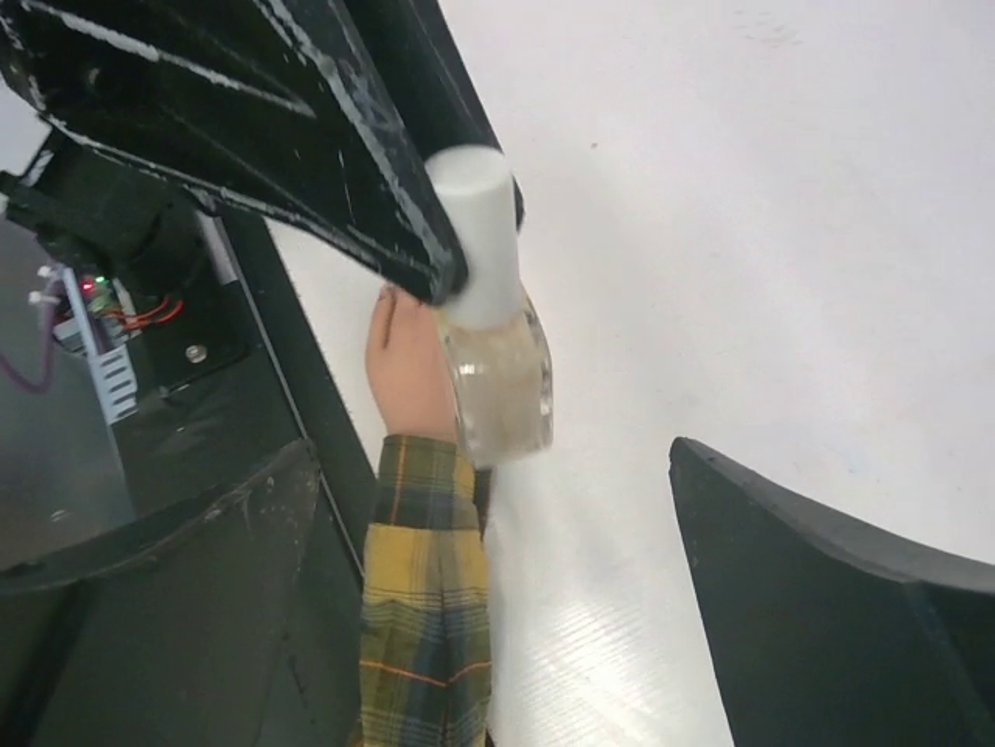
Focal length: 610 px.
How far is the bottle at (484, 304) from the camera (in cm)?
12.1
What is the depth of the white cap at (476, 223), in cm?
11.1
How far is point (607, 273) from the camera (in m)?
0.471
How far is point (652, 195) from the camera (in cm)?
48.9
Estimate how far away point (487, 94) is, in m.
0.526
